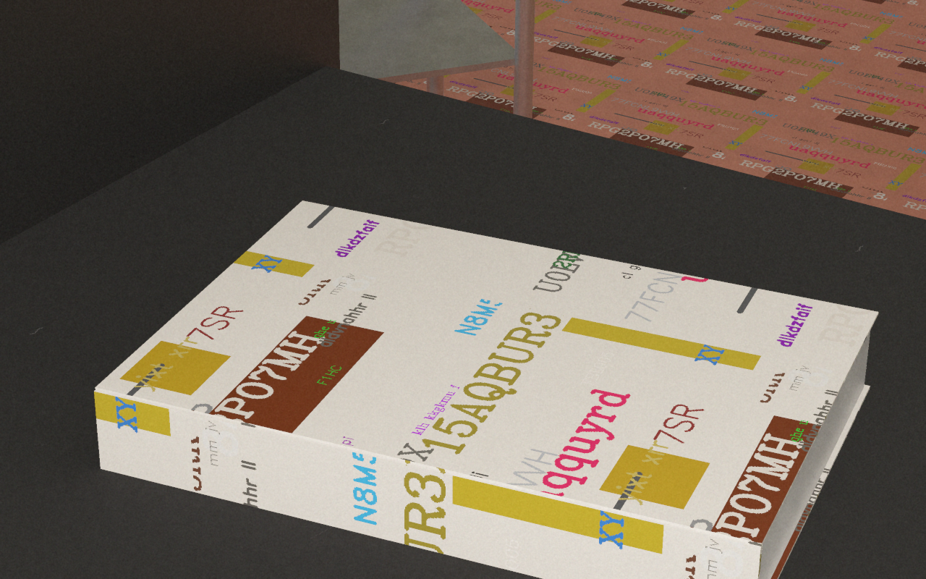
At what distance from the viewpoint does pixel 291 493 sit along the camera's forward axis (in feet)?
2.42

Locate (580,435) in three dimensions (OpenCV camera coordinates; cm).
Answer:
(4.0, 5.0, 72.6)

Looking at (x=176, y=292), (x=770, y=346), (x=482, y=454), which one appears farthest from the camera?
(x=176, y=292)

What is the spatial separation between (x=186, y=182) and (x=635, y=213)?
0.676ft

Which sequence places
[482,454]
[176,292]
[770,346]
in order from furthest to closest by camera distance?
[176,292] > [770,346] > [482,454]

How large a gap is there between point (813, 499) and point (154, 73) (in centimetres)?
39.3

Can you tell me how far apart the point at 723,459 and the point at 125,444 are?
0.21 m

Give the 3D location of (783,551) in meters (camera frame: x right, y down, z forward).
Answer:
(0.108, 0.089, 0.722)

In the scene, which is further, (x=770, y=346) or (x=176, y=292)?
(x=176, y=292)

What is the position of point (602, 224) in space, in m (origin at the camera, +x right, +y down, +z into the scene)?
(0.062, -0.029, 0.944)

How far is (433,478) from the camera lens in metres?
0.71

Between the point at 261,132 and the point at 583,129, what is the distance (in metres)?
1.90

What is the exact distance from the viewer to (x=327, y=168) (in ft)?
3.26

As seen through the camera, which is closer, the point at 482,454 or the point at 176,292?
the point at 482,454

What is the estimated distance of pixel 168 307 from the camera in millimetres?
873

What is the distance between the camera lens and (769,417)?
29.04 inches

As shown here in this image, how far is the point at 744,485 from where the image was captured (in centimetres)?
70.0

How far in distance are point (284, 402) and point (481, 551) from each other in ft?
0.29

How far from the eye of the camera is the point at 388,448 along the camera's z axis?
28.27 inches

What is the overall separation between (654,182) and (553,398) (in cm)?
25.7

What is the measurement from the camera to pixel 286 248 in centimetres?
84.7

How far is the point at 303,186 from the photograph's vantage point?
0.98 m
